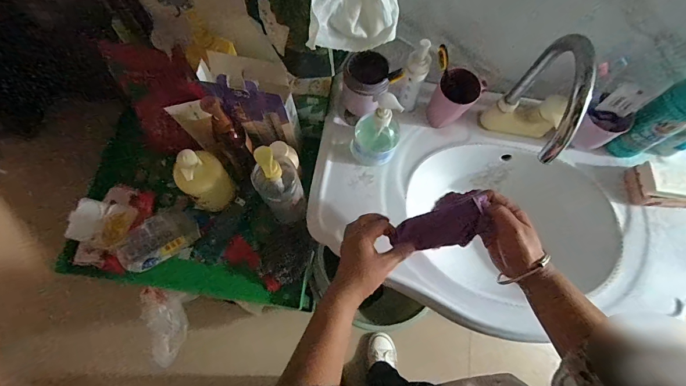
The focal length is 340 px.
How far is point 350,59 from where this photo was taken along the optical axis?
1.969ft

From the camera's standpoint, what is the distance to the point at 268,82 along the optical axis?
612 mm

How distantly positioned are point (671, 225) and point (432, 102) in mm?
499

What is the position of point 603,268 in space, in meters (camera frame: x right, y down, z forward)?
(0.496, 0.145, 0.651)

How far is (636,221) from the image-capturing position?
64.4 centimetres

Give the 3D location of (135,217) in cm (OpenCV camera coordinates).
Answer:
(-44.0, 5.2, 72.4)

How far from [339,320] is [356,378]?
0.782 metres

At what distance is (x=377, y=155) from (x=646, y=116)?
19.10 inches

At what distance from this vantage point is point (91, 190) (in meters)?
0.723

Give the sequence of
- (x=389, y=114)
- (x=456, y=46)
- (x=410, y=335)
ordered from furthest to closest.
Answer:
(x=410, y=335) > (x=456, y=46) > (x=389, y=114)

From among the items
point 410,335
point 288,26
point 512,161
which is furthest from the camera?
point 410,335

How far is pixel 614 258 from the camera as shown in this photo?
640mm

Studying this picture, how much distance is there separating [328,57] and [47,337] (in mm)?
1667

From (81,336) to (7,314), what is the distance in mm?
275

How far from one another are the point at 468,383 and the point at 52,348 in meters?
1.703

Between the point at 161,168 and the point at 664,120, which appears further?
the point at 161,168

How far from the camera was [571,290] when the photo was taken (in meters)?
0.392

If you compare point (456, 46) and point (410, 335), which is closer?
point (456, 46)

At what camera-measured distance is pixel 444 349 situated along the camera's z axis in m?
1.409

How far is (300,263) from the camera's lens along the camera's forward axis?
670 mm

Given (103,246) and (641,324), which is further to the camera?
(103,246)

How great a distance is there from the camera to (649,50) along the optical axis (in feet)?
1.905

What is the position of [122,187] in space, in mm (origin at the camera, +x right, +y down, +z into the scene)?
(-476, -12, 736)
